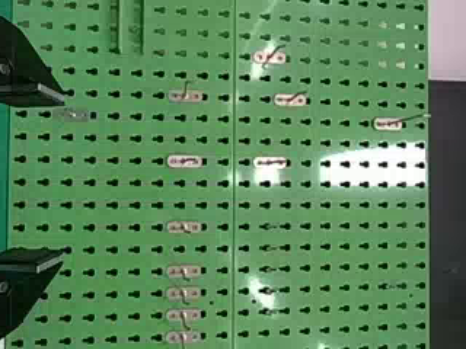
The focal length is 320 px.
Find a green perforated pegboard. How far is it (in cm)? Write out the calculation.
Position in the image: (302, 198)
Endpoints: (10, 174), (425, 174)
Apparent size = 425 − 10 = 415 px
Physical size ≈ 96.7 cm
Distance = focal length × physical size ÷ apparent size = 320 × 96.7 ÷ 415 = 74.6 cm
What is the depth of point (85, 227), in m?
0.700
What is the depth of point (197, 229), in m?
0.705
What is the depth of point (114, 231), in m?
0.686
